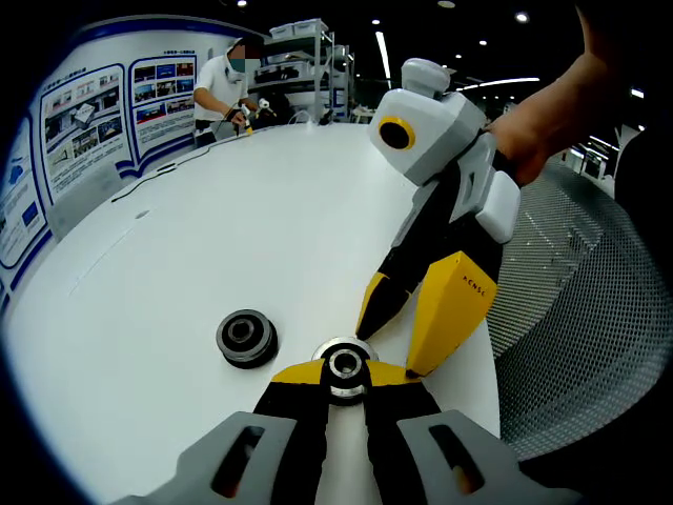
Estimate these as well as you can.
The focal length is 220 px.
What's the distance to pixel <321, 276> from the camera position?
Pixel <321, 276> sits about 0.209 m away.

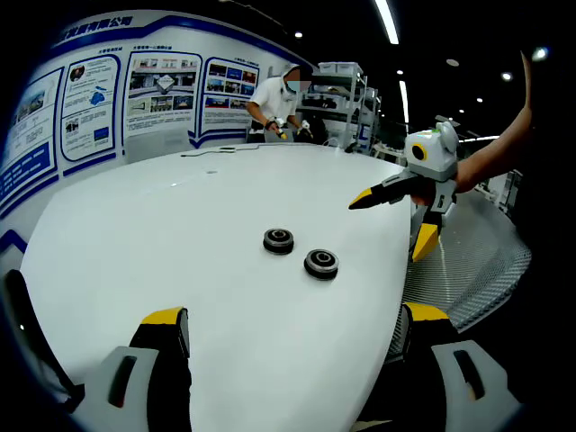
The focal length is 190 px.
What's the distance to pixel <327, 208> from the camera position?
Pixel <327, 208> sits about 0.422 m away.

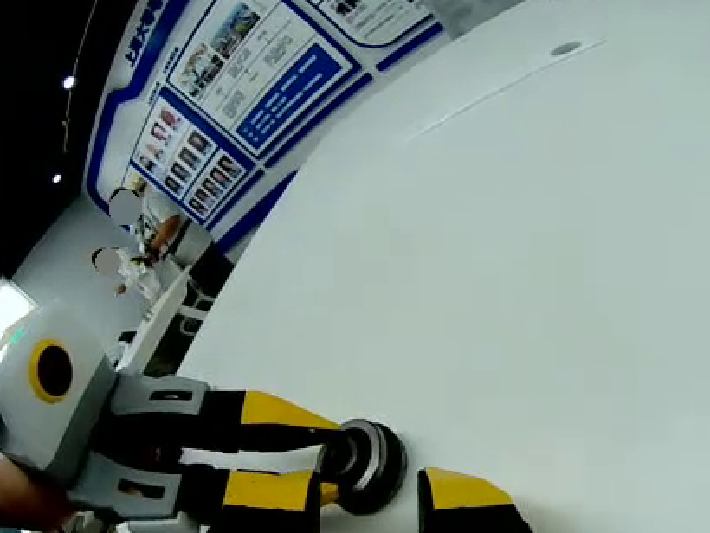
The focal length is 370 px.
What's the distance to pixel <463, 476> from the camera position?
Pixel <463, 476> sits about 0.089 m away.

